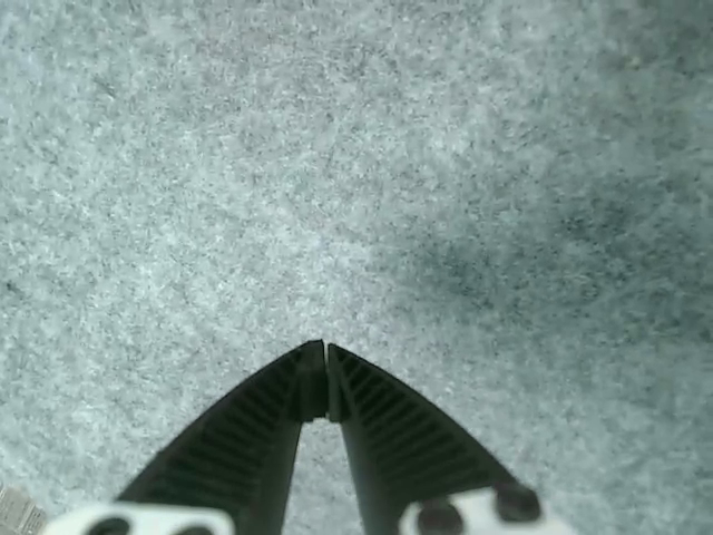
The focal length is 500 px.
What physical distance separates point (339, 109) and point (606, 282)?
0.098 meters

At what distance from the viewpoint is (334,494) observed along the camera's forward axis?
182mm

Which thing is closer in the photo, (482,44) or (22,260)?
(482,44)

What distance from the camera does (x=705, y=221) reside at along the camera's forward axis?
14.7cm

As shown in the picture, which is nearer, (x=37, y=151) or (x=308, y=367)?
(x=308, y=367)

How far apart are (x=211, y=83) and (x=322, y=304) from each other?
0.260 ft

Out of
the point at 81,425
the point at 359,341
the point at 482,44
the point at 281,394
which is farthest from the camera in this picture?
the point at 81,425

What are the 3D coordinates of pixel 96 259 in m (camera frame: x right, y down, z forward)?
(-0.090, -0.003, 0.177)

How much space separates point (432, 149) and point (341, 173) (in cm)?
2.9

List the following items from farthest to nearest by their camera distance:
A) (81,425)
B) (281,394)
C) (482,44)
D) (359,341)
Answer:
(81,425) → (359,341) → (482,44) → (281,394)

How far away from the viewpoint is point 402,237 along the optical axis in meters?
0.160

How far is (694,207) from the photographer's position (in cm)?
14.7

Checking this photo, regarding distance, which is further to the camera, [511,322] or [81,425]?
[81,425]

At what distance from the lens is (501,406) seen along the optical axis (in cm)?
16.6

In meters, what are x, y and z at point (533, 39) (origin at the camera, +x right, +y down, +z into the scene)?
(0.051, -0.065, 0.144)

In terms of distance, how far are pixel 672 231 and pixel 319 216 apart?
0.348 feet

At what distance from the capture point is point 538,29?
0.470 ft

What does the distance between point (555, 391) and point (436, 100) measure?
9.9 cm

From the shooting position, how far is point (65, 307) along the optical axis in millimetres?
182

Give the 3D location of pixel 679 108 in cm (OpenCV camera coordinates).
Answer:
(9.2, -4.5, 14.2)

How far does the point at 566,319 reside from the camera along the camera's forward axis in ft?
0.518

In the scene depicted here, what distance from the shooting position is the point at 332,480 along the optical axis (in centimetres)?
18.1

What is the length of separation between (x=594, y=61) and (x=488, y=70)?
1.15 inches
